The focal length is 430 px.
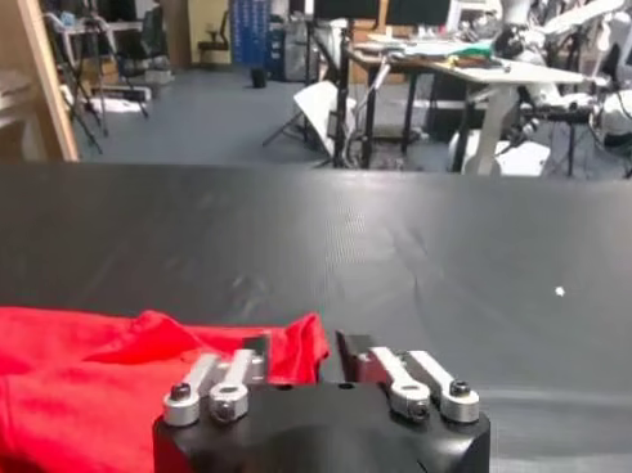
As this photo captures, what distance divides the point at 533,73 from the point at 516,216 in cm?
115.7

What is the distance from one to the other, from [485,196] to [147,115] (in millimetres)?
4169

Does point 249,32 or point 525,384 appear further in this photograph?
point 249,32

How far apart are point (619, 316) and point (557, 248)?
0.301ft

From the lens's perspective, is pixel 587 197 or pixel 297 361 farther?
pixel 587 197

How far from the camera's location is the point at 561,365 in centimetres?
26.2

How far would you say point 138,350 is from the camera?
0.764 ft

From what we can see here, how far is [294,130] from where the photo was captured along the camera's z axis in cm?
370.6

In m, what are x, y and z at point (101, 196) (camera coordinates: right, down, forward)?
(-0.236, -0.044, 0.448)

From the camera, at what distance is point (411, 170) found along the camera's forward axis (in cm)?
290.9

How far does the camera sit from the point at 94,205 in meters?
0.428

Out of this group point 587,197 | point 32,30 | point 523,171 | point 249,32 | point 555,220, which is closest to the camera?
point 555,220

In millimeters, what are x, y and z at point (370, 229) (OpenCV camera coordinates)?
(50, -6, 404)

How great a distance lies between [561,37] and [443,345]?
248.9 cm

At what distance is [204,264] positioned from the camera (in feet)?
1.115

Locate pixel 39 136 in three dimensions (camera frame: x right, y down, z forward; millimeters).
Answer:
(-739, -267, 1078)

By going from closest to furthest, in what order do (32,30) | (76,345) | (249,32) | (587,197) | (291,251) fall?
(76,345)
(291,251)
(587,197)
(32,30)
(249,32)

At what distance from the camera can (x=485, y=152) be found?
1553 millimetres

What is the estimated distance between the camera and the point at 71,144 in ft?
3.339

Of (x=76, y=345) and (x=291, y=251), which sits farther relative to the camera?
(x=291, y=251)

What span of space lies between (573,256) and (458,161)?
1954mm

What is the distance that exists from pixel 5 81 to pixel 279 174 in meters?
0.879

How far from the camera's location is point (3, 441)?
0.582 feet
